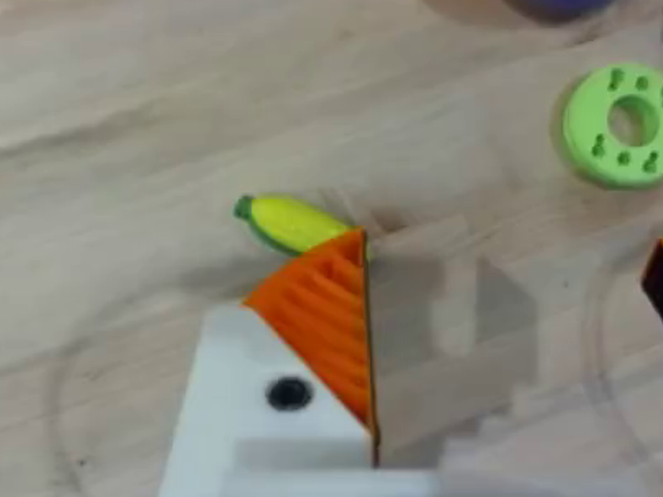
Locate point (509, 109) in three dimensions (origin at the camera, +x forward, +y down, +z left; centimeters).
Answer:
(45.6, -10.7, -13.7)

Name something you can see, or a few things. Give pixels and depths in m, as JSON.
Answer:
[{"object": "vegetable", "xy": [292, 222], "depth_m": 0.400}]

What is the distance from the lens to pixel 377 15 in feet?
1.547

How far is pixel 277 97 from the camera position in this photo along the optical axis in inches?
17.74

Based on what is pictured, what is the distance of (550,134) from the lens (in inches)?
17.84

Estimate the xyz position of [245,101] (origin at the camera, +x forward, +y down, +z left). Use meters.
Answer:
(0.449, -0.108, 0.062)

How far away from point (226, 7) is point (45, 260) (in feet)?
0.749

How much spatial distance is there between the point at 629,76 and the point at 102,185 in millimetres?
386

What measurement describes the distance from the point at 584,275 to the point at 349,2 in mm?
276

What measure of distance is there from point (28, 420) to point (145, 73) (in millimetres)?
251

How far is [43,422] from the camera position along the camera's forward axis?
1.277 ft

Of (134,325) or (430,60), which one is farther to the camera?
(430,60)

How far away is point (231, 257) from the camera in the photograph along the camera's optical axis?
420 mm

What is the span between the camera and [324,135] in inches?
17.52

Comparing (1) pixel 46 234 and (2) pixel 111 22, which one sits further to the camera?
(2) pixel 111 22

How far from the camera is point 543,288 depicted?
1.394 ft

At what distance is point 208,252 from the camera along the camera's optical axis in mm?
420
